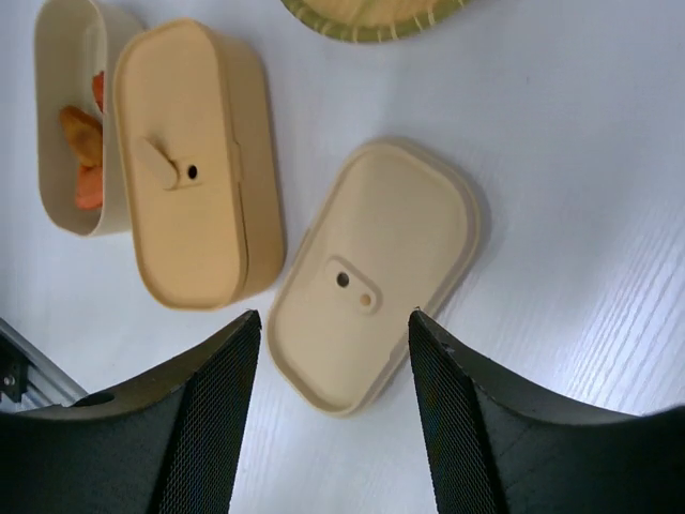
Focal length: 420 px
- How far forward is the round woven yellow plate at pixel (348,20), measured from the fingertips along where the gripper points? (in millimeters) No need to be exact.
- 178 mm.
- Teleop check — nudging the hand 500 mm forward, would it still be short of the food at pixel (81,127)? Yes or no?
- No.
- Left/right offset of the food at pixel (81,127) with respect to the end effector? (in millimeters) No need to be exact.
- 225 mm to the left.
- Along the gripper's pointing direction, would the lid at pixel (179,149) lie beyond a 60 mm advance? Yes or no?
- Yes.
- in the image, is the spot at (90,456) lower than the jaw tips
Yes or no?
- Yes.
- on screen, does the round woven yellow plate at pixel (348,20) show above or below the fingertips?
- Above.
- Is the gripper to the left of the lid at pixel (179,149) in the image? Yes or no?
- No.
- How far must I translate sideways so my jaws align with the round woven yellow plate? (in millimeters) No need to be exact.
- 8 mm to the right.
